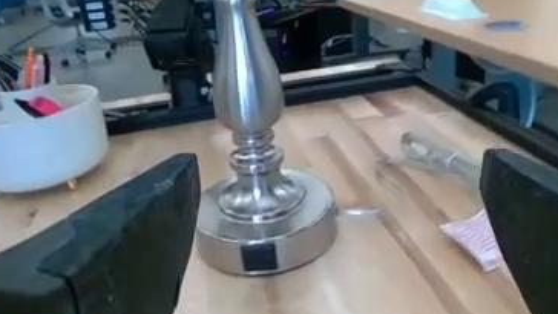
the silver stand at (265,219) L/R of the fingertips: left
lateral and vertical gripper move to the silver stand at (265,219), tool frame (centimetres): left by 3 / down by 18
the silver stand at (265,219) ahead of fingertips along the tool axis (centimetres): 25
